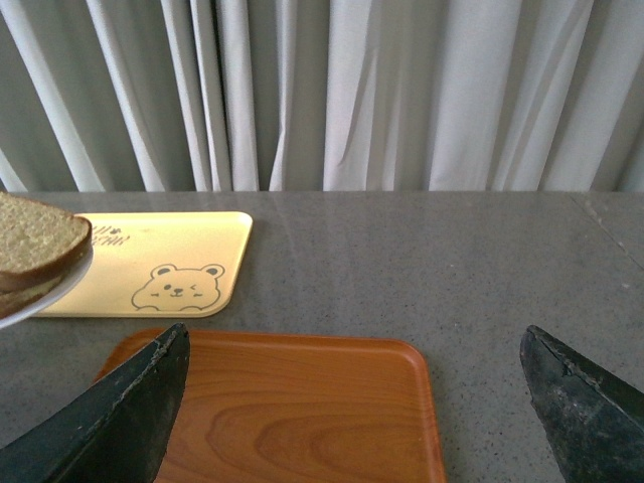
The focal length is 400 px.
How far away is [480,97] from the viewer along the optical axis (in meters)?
0.57

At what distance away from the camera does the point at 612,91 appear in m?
0.57

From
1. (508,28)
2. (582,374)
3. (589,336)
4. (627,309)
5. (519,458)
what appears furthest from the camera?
(508,28)

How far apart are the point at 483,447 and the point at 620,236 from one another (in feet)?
1.41

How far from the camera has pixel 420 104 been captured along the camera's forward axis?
62.1 cm

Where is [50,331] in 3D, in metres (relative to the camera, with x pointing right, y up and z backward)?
(-0.298, -0.094, -0.435)

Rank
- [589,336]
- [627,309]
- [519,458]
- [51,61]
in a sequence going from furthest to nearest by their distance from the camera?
1. [51,61]
2. [627,309]
3. [589,336]
4. [519,458]

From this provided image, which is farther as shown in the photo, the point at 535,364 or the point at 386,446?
the point at 386,446

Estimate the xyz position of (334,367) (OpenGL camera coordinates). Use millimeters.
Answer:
(12, -116, -384)

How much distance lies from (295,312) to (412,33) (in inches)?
16.41

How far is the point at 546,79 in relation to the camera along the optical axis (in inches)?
21.84

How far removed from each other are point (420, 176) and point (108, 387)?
67.3 centimetres

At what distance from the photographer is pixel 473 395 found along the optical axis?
1.174 feet

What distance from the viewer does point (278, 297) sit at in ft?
1.56

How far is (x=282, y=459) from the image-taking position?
0.31m

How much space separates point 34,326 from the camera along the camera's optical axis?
0.44 m

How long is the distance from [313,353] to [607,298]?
34.9 centimetres

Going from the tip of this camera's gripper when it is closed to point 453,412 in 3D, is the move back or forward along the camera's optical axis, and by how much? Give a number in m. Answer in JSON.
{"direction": "forward", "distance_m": 0.244}

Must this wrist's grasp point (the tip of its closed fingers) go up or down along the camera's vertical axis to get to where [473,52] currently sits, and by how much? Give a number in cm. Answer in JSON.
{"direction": "up", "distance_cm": 28.7}

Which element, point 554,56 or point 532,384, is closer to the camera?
point 532,384

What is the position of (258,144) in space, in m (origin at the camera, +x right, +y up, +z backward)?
(-0.107, 0.170, -0.668)

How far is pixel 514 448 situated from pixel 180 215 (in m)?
0.53

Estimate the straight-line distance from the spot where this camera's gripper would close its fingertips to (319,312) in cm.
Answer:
35.5

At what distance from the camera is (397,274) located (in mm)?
508

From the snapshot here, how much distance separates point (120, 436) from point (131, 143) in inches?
28.30

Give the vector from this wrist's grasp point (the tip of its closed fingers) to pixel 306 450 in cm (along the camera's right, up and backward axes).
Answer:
(-2.0, -14.0, -21.7)

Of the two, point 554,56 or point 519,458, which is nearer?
point 519,458
